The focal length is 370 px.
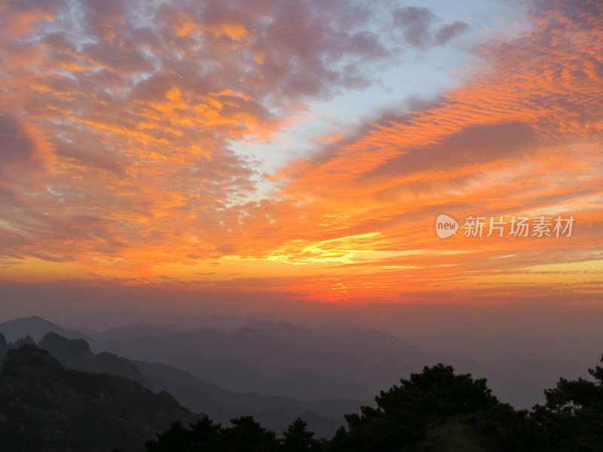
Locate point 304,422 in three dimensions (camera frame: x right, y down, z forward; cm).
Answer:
(23, 1740, 3238)

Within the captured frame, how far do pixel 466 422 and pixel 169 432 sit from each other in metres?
24.3

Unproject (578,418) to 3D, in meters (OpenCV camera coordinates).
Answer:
(18.71, 13.01, 24.78)

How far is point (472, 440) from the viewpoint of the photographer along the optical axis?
26.6m

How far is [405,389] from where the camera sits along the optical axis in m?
37.2

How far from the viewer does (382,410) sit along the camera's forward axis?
36.6 m

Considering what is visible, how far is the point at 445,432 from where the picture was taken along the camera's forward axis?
28.0 metres

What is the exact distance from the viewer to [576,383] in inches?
1254

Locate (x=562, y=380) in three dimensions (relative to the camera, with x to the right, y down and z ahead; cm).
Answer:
(2358, 1392, 3312)

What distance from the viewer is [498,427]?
2530cm

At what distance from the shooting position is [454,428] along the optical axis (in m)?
28.5

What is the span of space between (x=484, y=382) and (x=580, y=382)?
7.81 meters

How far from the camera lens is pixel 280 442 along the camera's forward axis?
31.9 metres

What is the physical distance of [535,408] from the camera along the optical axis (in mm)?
29578
